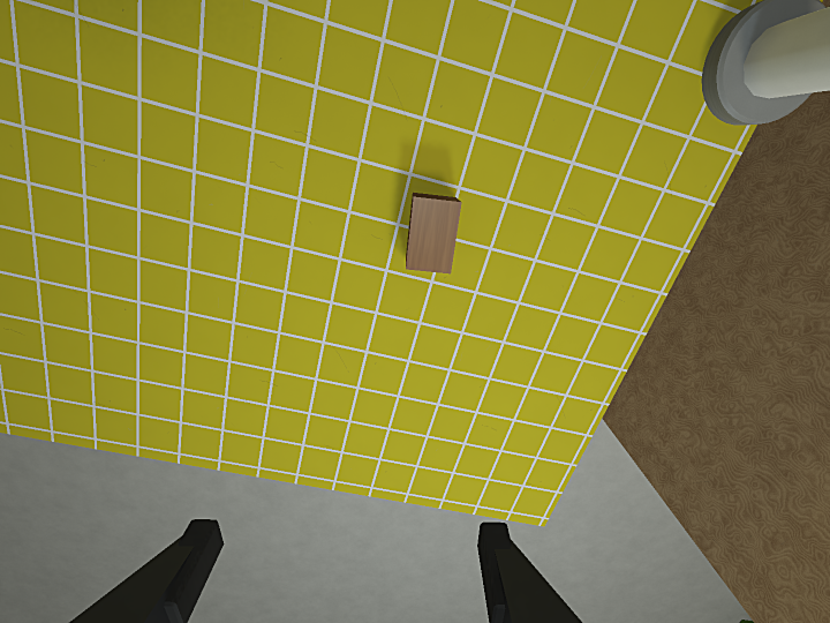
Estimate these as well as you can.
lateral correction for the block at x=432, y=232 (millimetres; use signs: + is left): -32
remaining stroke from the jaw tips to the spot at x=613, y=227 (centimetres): 30.8
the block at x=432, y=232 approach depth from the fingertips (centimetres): 26.6
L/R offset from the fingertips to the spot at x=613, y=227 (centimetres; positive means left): -20.6
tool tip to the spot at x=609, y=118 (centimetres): 37.6
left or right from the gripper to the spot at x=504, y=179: right
